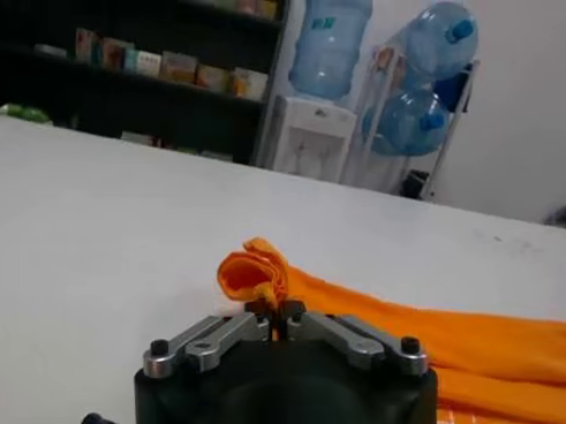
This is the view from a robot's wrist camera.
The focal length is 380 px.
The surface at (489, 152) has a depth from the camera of 2077 mm.
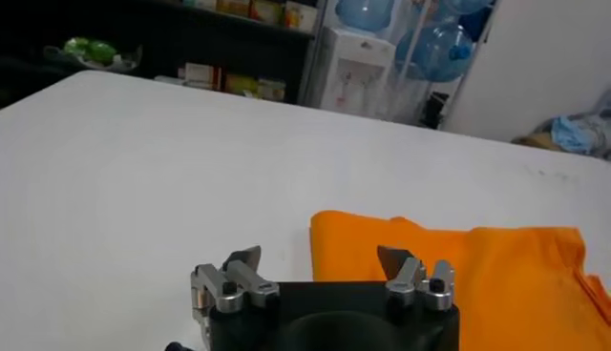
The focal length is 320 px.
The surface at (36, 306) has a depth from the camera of 190 mm.
